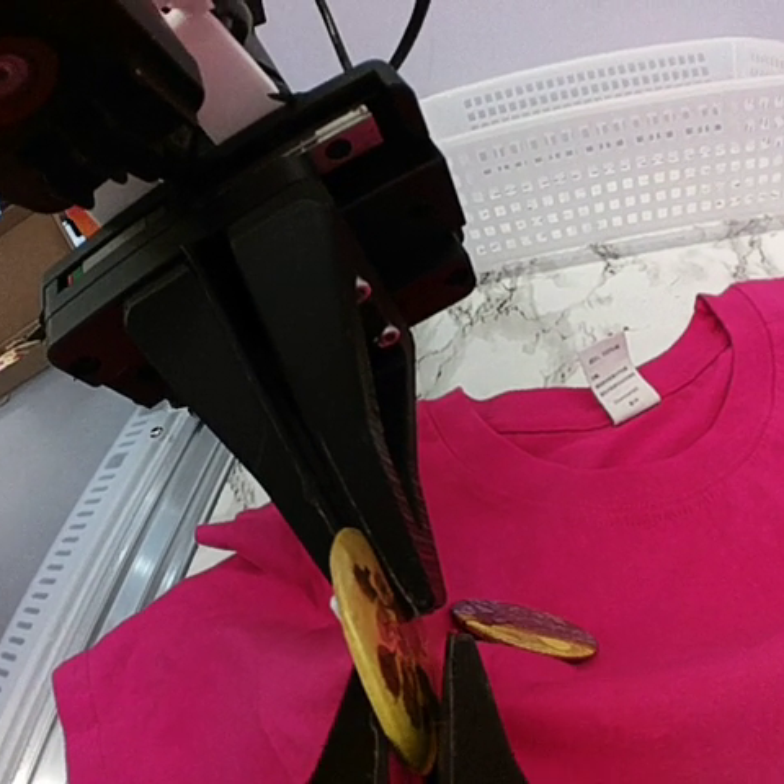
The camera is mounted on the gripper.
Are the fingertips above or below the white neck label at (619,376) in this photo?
below

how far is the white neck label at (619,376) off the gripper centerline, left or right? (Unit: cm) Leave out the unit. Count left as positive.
-10.1

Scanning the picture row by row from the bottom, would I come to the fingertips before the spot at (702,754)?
no

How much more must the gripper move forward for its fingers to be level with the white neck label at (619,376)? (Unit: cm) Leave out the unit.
15.4

